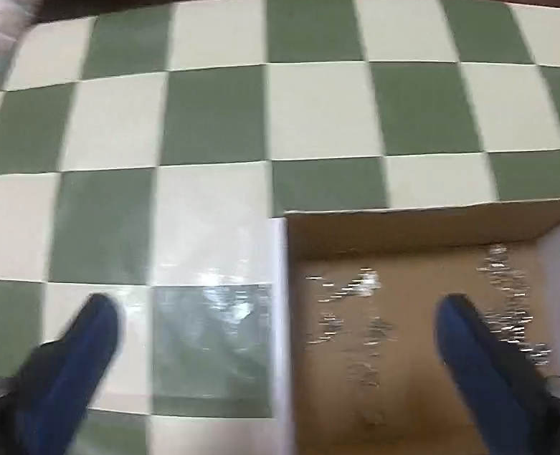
I'm checking: the spot at pixel (408, 48) further than 20 inches from the camera? (yes/no) Answer: no
I'm checking: the spot at pixel (58, 265) further than 20 inches from the camera? (yes/no) Answer: no
I'm checking: the spot at pixel (383, 373) further than 4 inches from the camera? (yes/no) Answer: yes
I'm checking: the spot at pixel (54, 219) further than 8 inches from the camera? (yes/no) Answer: yes
I'm checking: the spot at pixel (145, 9) further than 30 inches from the camera? (yes/no) Answer: no
I'm checking: the spot at pixel (508, 26) further than 7 inches from the camera? (yes/no) Answer: yes
Distance, the spot at pixel (508, 26) to the spot at pixel (145, 9)? Answer: ~12.7 inches
Tell me the distance from the viewpoint to the spot at pixel (168, 387). Answer: ~9.7 inches
